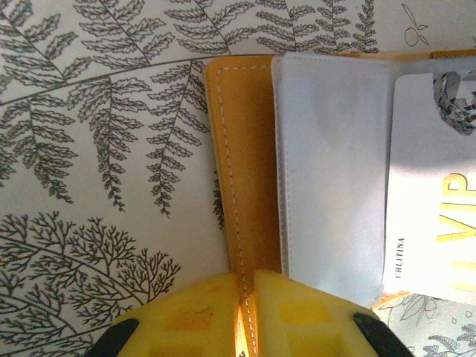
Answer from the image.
In the image from the wrist camera, what shift lines the gripper up on the orange cover @ column 241, row 164?
=> 0.2 cm to the left, then 3.7 cm up.
How far are the fingers' ends from the white credit card @ column 436, row 201?
=> About 7.4 cm.
Tell me how much farther the gripper must advance to line up with the orange cover @ column 241, row 164.
=> About 1.2 cm.
